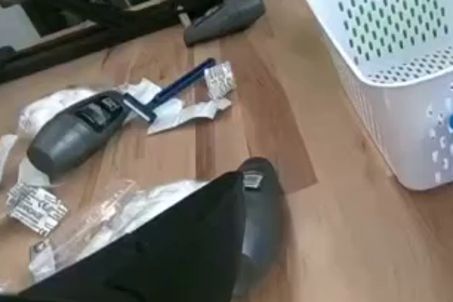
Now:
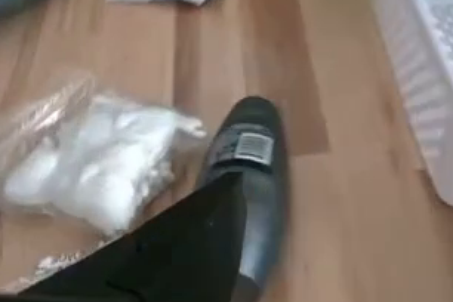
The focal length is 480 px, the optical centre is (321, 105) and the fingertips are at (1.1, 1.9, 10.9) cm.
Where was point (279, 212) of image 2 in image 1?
[276, 221]
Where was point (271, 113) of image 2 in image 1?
[266, 164]
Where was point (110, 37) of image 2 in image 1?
[149, 157]
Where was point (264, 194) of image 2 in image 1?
[258, 203]
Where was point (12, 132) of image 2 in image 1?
[80, 227]
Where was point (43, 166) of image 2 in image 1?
[101, 237]
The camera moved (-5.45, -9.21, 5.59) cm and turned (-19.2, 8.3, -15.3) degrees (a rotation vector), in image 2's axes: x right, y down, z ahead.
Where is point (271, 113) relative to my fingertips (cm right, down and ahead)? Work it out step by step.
Same point in image 1: (266, 164)
Lens distortion: small
Corrected for the turn = (266, 164) rotated by (19.2, -8.3, 15.3) degrees = (200, -25)
Disparity in y = -25 - 113 = -138 px
Pixels from centre = -25 - 105 = -130 px
Depth = (focal length * move down - pixels from centre * move ahead) / disparity = (480 * (-9.21) - (-130) * 5.59) / (-138) = (-4420.8 - (-726.7)) / (-138) = -3694.1 / (-138) = 26.8 cm
Right of the camera = (x - centre x) * depth / focal length = (271 - 321) * 26.8 / 480 = -2.8 cm
Down from the camera = (y - centre y) * depth / focal length = (113 - 105) * 26.8 / 480 = 0.4 cm
From the fingertips = (right, down, depth) - fingertips = (-2.8, 0.4, 26.8) - (1.1, 1.9, 10.9) = (-3.9, -1.5, 15.9) cm
Between the fingers? no
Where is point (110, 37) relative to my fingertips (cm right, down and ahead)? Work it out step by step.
Same point in image 1: (149, 157)
Lens distortion: small
Corrected for the turn = (149, 157) rotated by (19.2, -8.3, 15.3) degrees = (72, -70)
Disparity in y = -70 - 37 = -107 px
Pixels from centre = -70 - 105 = -175 px
Depth = (focal length * move down - pixels from centre * move ahead) / disparity = (480 * (-9.21) - (-175) * 5.59) / (-107) = (-4420.8 - (-978.25)) / (-107) = -3442.55 / (-107) = 32.2 cm
Right of the camera = (x - centre x) * depth / focal length = (110 - 321) * 32.2 / 480 = -14.2 cm
Down from the camera = (y - centre y) * depth / focal length = (37 - 105) * 32.2 / 480 = -4.6 cm
From the fingertips = (right, down, depth) - fingertips = (-14.2, -4.6, 32.2) - (1.1, 1.9, 10.9) = (-15.3, -6.5, 21.3) cm
Between the fingers? no
